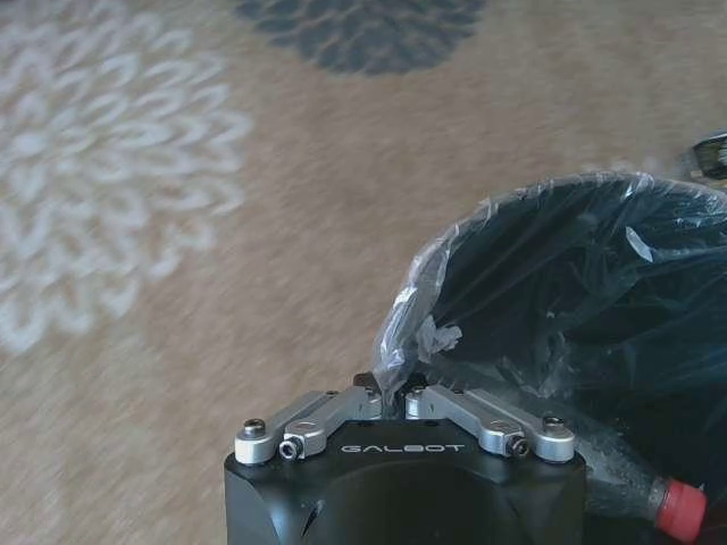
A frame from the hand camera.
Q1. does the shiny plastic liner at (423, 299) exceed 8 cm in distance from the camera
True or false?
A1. true

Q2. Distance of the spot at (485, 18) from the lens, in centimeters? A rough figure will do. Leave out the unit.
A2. 63

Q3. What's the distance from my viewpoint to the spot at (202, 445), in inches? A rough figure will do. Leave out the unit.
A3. 15

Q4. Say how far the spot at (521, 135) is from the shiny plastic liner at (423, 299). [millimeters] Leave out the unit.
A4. 462

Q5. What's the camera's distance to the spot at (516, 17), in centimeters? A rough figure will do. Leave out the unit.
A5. 64

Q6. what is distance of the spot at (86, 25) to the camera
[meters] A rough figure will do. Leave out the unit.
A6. 0.53

